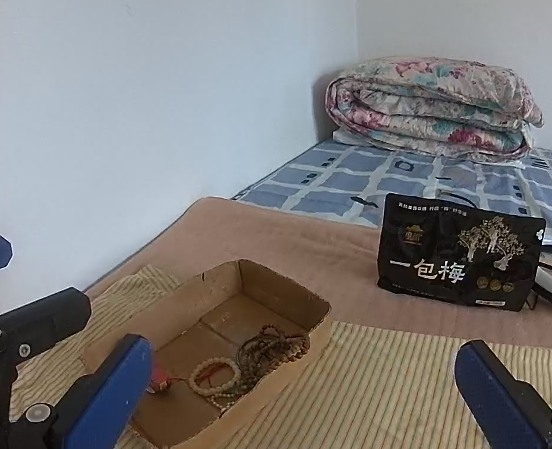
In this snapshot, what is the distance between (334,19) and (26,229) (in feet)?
4.15

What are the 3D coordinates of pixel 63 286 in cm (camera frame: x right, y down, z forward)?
(-35.2, 10.1, 52.7)

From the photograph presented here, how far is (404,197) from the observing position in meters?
0.48

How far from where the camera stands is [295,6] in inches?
38.78

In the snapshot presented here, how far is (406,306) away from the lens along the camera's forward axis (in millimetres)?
487

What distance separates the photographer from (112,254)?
0.61 m

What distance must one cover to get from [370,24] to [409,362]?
5.008 ft

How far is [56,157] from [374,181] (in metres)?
0.75

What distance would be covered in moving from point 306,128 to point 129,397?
120.2 cm

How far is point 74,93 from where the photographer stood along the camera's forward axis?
18.80 inches

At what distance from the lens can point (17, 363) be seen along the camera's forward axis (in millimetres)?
91

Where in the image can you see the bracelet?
(212, 377)

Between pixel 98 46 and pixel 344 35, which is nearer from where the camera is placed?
pixel 98 46

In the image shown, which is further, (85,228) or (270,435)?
(85,228)

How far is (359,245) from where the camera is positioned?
25.13 inches

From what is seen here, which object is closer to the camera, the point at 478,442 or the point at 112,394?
the point at 112,394

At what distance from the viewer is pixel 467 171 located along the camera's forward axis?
99.4 cm

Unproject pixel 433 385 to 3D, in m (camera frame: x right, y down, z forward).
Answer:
(0.176, 0.183, 0.358)
